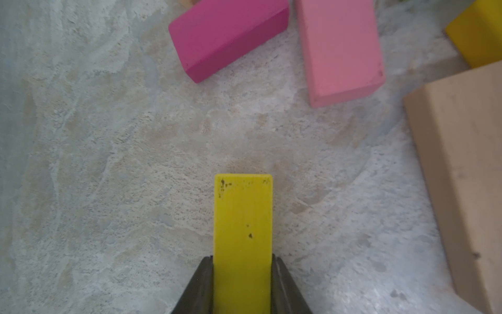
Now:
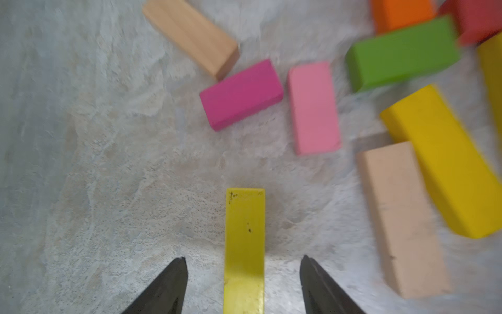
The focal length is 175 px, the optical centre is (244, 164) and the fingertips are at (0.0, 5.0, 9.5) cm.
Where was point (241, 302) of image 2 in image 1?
out of view
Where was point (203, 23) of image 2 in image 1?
out of view
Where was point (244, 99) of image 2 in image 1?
[231, 24]
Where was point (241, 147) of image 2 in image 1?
[231, 102]
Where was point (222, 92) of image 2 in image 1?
[198, 19]
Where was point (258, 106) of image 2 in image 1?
[250, 34]
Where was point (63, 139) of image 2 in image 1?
[21, 113]
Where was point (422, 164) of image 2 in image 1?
out of view
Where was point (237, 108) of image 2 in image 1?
[221, 39]
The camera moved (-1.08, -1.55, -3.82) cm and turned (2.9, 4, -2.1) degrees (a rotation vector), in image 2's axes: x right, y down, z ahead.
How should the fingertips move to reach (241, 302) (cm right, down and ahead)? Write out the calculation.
Same point in image 1: out of view, so can't triangulate
Depth by eye: about 11.7 cm
Right of the camera: about -0.1 cm
Down from the camera: about 8.6 cm
Offset = (right, down, depth) - fingertips = (-0.1, 8.6, 11.7) - (0.0, 5.0, 9.5) = (-0.1, 3.6, 2.2) cm
Between the fingers? no
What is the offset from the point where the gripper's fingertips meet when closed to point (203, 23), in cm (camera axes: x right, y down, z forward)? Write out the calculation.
Same point in image 1: out of view, so can't triangulate
Depth by eye: about 13.7 cm
Right of the camera: about -3.2 cm
Down from the camera: about -10.3 cm
Offset = (right, down, depth) - fingertips = (-3.2, -10.3, 13.7) - (0.0, 5.0, 9.5) = (-3.2, -15.3, 4.2) cm
Between the fingers? no
